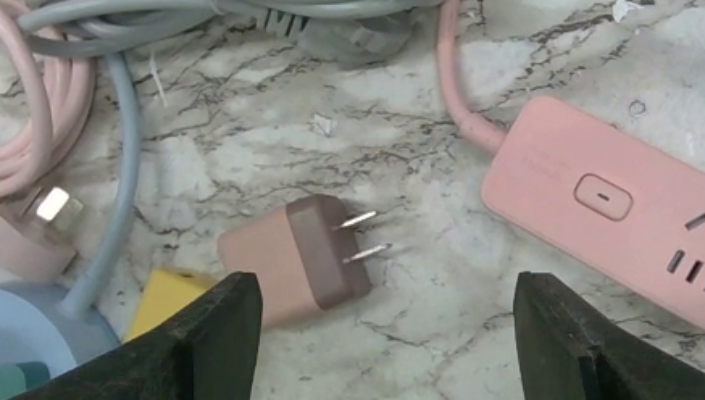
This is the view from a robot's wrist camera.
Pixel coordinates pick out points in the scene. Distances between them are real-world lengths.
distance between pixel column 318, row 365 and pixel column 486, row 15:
15.1 centimetres
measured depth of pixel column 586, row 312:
11.4 centimetres
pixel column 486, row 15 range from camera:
26.5 centimetres
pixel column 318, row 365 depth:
27.8 centimetres
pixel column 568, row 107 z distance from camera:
22.6 centimetres
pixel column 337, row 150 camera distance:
28.1 centimetres
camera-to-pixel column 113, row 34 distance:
27.2 centimetres
